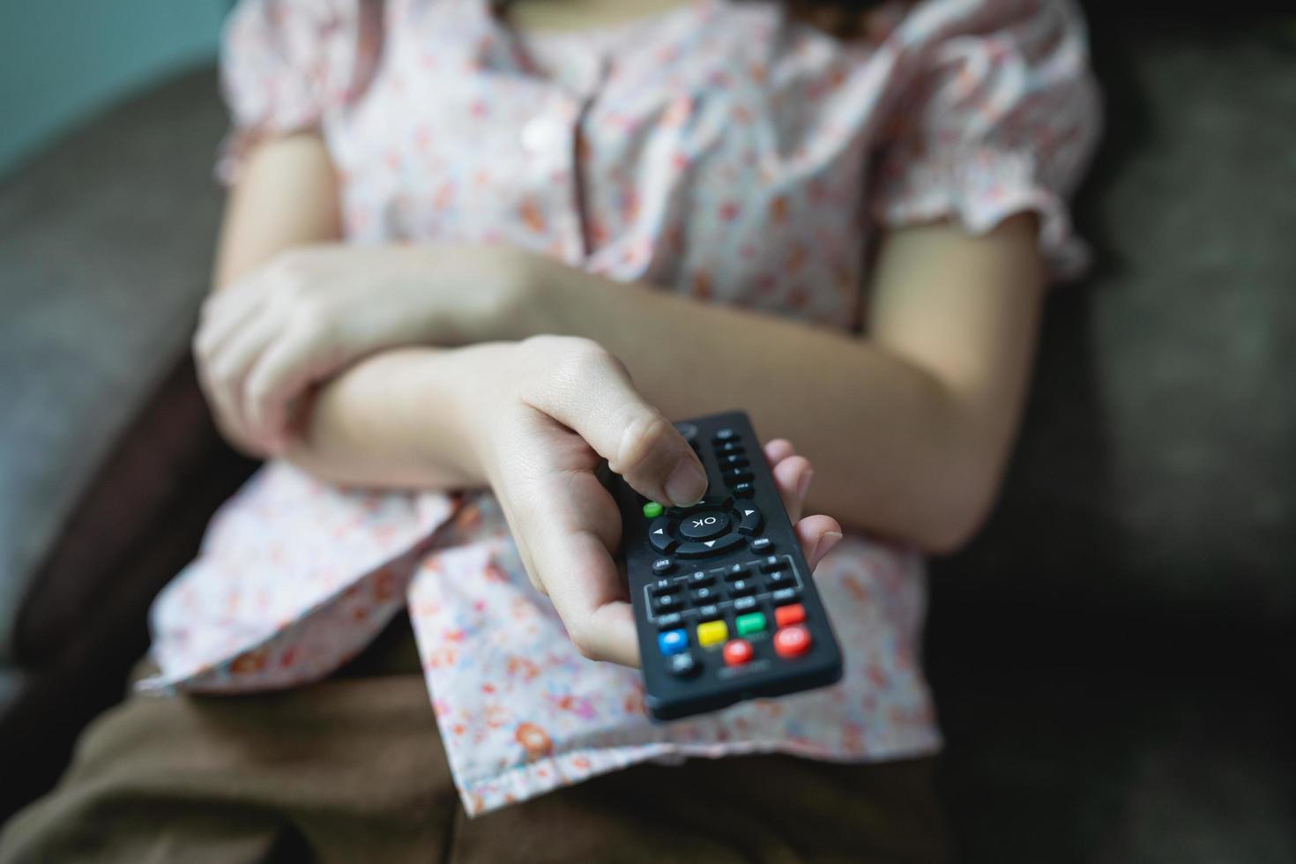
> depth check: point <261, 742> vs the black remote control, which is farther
Point <261, 742>.
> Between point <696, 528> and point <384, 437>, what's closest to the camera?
Point <696, 528>.
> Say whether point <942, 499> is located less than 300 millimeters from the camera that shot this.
No.
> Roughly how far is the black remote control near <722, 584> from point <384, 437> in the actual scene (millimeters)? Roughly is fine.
213 millimeters.
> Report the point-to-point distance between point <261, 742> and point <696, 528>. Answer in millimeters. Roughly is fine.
233 millimeters.
